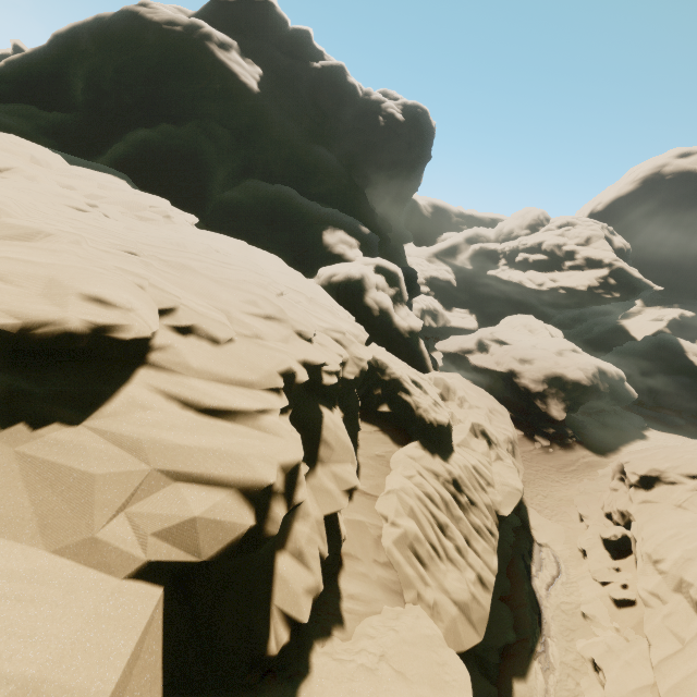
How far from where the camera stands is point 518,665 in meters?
12.7

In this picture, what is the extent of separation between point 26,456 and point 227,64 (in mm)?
40479

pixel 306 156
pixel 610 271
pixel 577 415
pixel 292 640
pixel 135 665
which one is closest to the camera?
pixel 135 665

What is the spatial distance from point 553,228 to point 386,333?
54.2m

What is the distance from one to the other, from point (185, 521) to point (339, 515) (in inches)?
240

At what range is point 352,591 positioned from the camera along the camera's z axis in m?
8.95

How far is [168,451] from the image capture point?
542cm

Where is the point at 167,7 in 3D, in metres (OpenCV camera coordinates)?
(-18.23, -34.32, 35.03)

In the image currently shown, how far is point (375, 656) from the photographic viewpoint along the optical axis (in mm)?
7543

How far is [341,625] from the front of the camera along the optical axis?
801 cm

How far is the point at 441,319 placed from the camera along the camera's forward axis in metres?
55.4

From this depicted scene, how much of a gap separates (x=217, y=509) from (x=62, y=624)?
1.94 metres

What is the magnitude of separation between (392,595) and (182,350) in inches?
347

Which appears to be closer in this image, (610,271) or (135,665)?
(135,665)

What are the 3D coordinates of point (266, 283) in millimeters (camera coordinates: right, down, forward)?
(-2700, -2128, 11445)

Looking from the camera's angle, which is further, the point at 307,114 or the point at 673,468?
the point at 307,114

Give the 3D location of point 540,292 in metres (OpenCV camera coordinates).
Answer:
(27.87, -8.13, 50.53)

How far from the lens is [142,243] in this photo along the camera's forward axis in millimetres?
10422

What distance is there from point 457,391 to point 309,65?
152 ft

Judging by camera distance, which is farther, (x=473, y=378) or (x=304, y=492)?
(x=473, y=378)

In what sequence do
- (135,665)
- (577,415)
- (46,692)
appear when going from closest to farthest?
(46,692), (135,665), (577,415)

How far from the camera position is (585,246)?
53875 mm

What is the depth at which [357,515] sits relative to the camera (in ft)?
37.1
